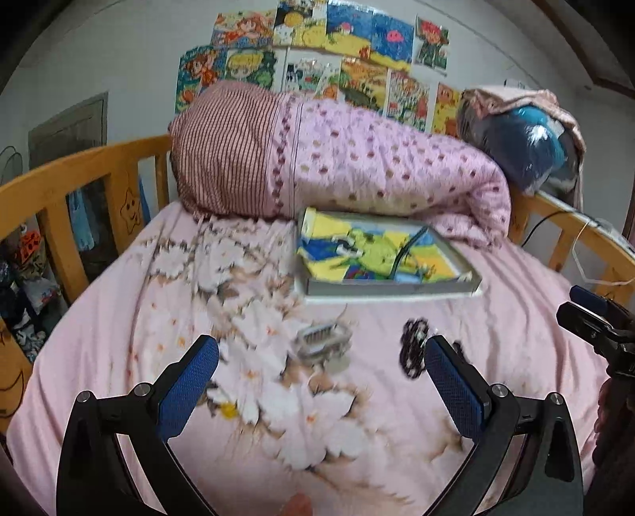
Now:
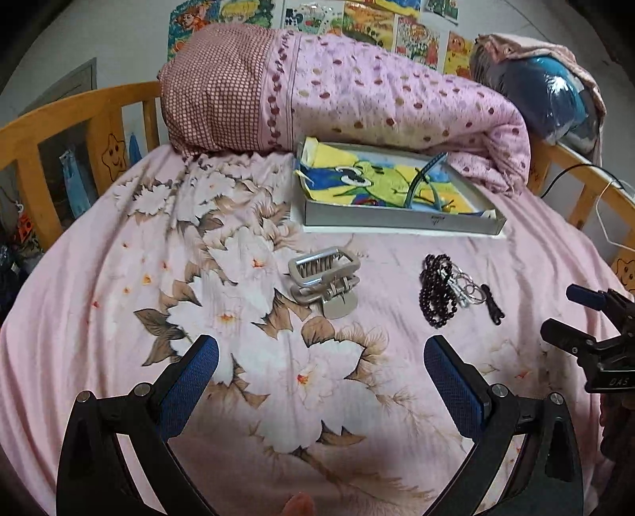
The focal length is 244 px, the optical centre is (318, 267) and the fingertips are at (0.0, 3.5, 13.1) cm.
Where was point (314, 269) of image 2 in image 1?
[316, 337]
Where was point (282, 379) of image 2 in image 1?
[295, 419]
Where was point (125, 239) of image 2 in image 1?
[152, 300]
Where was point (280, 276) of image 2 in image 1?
[290, 342]
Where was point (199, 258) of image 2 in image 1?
[225, 326]
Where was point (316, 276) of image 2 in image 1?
[318, 343]
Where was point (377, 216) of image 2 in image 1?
[366, 290]
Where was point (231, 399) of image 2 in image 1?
[258, 433]
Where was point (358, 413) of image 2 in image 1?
[351, 442]
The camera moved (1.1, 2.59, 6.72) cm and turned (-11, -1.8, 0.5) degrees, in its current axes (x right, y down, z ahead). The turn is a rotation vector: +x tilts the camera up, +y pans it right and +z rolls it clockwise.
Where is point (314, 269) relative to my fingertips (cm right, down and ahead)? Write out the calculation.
Same point in image 1: (316, 337)
Lens distortion: too large to triangulate
Estimated depth ~ 22.0 cm
Right of the camera = (x - centre x) * depth / focal length = (314 - 318) * 22.0 / 244 = -0.4 cm
Down from the camera = (y - centre y) * depth / focal length = (269 - 267) * 22.0 / 244 = 0.2 cm
Offset = (right, down, depth) - fingertips = (-0.4, 0.2, 22.0) - (0.0, 3.5, 13.1) = (-0.4, -3.3, 8.9) cm
If I closed now, would that point be between the fingertips? no
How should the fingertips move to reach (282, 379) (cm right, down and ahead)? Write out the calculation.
Same point in image 1: (295, 419)
Lens distortion: large, but it has little effect on this depth
With the camera's turn undone = (295, 419) rotated by (11, 1.8, -0.5) degrees = (305, 360)
Disparity in x = 305 - 282 = 23 px
Pixels from centre = 305 - 318 = -13 px
Depth = (focal length * move right - pixels from centre * move ahead) / disparity = (244 * 1.1 - (-13) * 6.72) / 23 = (268.4 - (-87.36)) / 23 = 355.76 / 23 = 15.5 cm
Right of the camera ~ -2.5 cm
Down from the camera ~ 7.8 cm
Offset = (right, down, depth) - fingertips = (-2.5, 7.8, 15.5) - (0.0, 3.5, 13.1) = (-2.5, 4.3, 2.4) cm
If I closed now, would that point be between the fingertips? no
